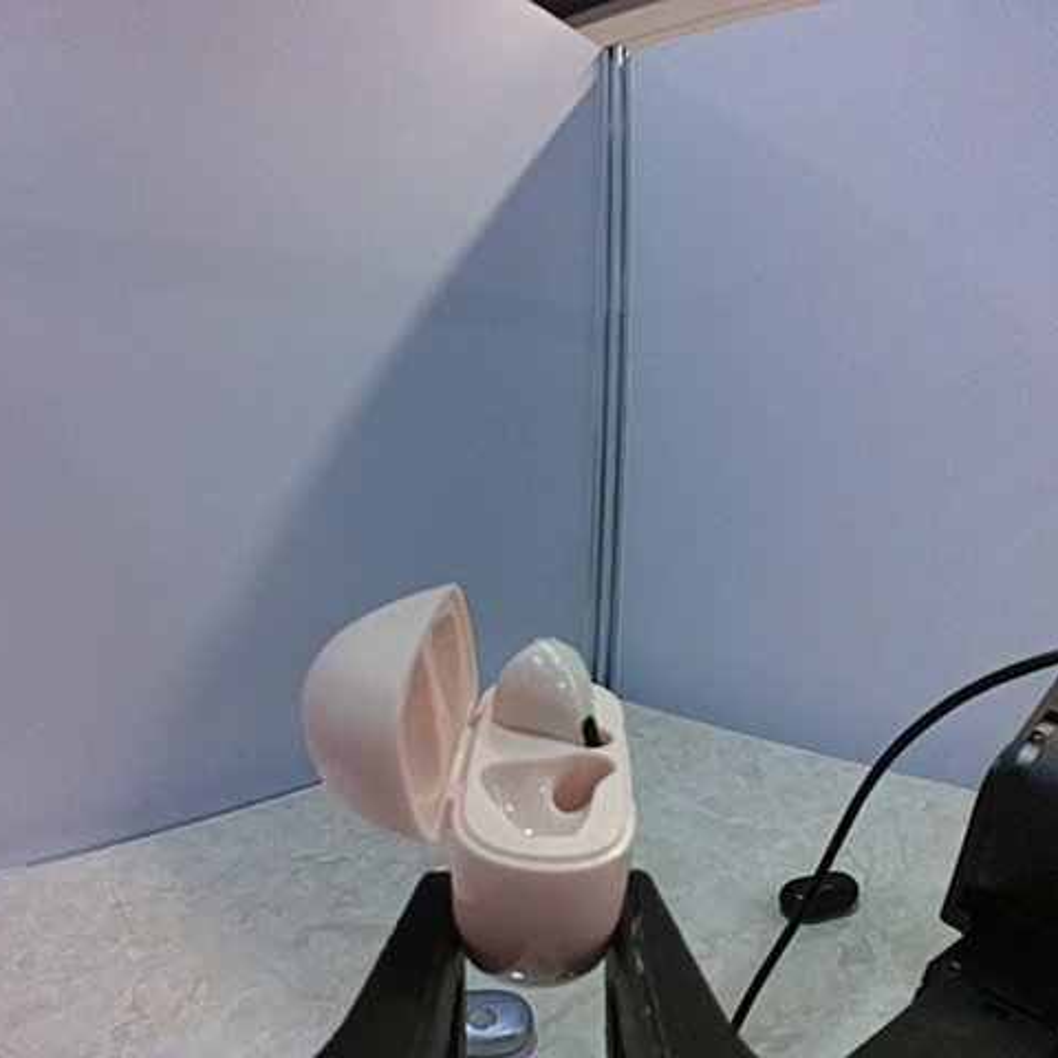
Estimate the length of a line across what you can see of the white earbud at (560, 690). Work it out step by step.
Real size: about 1.1 cm
Endpoints: (502, 676), (592, 698)
Size in pixels = sqrt((592 - 502)^2 + (698 - 676)^2) = 93 px
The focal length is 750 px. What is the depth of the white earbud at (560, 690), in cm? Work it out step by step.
Distance from the camera = focal length * real size / size in pixels = 750 * 1.1 / 93 = 8.9 cm
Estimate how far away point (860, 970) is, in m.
0.422
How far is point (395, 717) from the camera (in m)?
0.080
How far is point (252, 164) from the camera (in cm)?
60.3
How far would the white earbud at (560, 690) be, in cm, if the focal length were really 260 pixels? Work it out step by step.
Distance from the camera = focal length * real size / size in pixels = 260 * 1.1 / 93 = 3.1 cm
